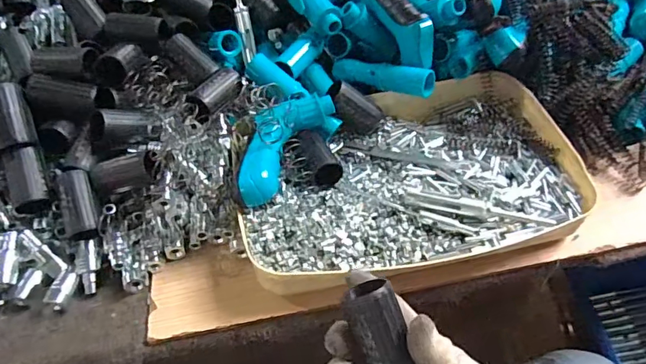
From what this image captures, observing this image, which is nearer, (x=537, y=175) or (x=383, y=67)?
(x=537, y=175)

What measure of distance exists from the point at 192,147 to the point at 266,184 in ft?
0.34

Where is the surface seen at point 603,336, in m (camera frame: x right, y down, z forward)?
(0.356, 0.196, 0.584)

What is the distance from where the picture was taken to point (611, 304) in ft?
2.27

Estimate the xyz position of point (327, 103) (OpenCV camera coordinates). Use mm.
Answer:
(5, -81, 477)

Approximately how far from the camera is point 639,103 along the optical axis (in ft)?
1.66

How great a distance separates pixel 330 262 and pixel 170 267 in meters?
0.17

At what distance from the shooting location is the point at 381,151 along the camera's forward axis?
0.50m

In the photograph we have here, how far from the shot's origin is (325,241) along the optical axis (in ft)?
1.31

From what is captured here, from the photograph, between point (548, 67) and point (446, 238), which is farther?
point (548, 67)

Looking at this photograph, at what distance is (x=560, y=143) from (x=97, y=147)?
1.515ft

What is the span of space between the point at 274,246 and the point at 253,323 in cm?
7.5

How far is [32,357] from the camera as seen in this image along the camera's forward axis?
0.42 m

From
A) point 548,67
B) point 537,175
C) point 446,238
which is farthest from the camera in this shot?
point 548,67

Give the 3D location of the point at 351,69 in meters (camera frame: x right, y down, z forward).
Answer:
(0.033, -0.130, 0.533)

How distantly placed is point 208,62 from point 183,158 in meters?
0.12

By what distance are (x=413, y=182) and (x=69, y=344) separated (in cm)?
35.6

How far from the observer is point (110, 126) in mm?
441

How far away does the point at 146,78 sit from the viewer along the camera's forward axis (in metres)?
0.49

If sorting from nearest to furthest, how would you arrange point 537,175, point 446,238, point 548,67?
point 446,238, point 537,175, point 548,67

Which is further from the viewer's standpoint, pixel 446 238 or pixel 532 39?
pixel 532 39

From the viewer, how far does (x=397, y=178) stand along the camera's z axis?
46.4 cm

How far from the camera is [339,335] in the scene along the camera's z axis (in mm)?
287
